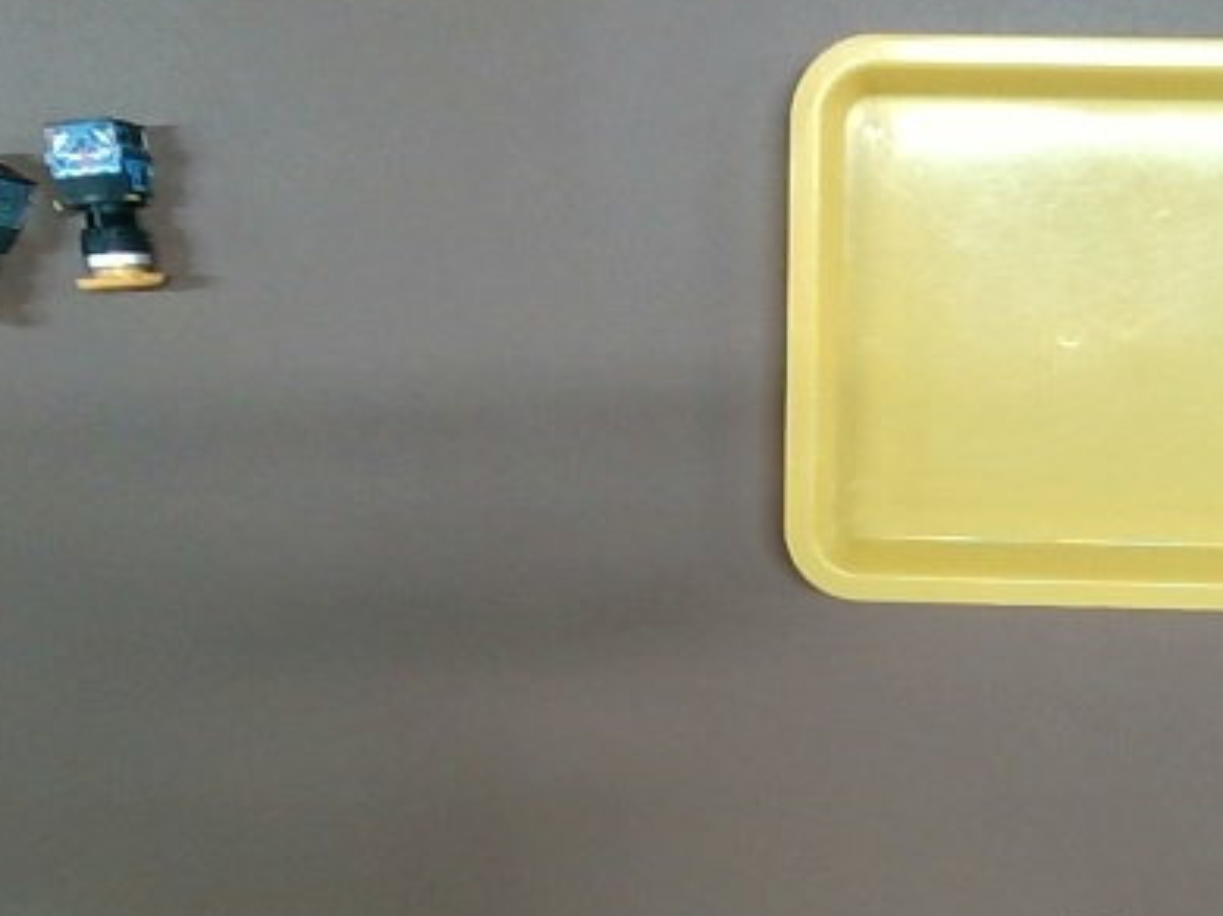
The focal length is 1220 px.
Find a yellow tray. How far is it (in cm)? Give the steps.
Position in the image: (1146, 308)
Endpoints: (1155, 603), (1166, 42)
Apparent size = √((1166 − 1155)² + (603 − 42)²) = 561 px
Real size ≈ 26.0 cm
Depth = focal length × real size ÷ apparent size = 1220 × 26.0 ÷ 561 = 56.5 cm
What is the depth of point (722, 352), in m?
0.597
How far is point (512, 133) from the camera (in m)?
0.576
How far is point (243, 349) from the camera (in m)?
0.609
